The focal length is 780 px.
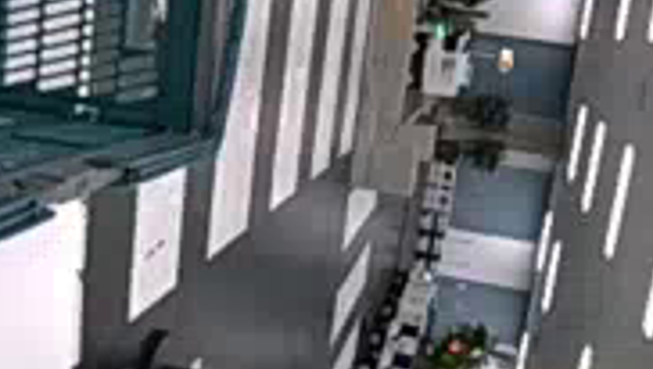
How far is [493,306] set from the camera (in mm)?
12833

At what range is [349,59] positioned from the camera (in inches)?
229.31

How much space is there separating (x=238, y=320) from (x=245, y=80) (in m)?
1.294

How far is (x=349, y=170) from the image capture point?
21.937 feet

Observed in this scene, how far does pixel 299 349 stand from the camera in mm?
5885

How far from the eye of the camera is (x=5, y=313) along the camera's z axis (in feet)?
1.811

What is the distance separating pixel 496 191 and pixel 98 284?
1103.9cm

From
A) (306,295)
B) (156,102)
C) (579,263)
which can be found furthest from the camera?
(579,263)

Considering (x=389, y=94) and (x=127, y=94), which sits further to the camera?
(x=389, y=94)

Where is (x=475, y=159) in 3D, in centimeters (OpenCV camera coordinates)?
(246.3, -42.0, 1289.0)

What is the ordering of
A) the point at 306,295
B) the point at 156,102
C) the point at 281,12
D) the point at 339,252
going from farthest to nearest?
the point at 339,252 → the point at 306,295 → the point at 281,12 → the point at 156,102

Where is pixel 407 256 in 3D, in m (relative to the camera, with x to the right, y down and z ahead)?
(1.376, 1.220, 13.294)

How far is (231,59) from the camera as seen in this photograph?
446mm

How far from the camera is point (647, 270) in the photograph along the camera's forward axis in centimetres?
677.5

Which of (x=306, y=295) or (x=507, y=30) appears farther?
(x=507, y=30)

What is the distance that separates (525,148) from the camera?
12.678m

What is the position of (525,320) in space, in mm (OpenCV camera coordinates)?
(3244, 2221, 12687)

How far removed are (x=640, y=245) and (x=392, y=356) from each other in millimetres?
3816

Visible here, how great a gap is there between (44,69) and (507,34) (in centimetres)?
1290.8

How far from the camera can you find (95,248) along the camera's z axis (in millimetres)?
2322

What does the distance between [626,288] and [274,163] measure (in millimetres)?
4688

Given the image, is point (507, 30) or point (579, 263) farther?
point (507, 30)

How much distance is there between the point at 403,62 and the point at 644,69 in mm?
2824
